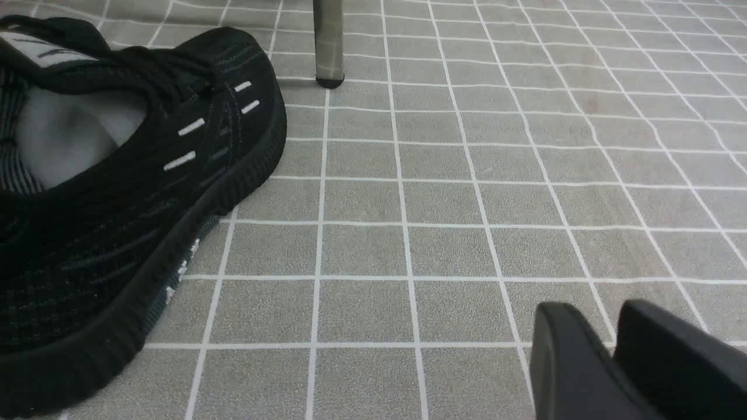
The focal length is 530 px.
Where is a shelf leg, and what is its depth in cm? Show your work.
Location: (328, 41)
Edges: (314, 44), (343, 44)
Size in pixels = 343 - 314 = 29 px
Real size ~ 2.2 cm
Distance from the camera = focal length * real size / size in pixels = 530 * 2.2 / 29 = 40.2 cm
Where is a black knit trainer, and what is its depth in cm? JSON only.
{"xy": [117, 205], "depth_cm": 25.2}
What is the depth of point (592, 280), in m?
0.29
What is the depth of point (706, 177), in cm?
35.9
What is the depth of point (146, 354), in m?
0.10
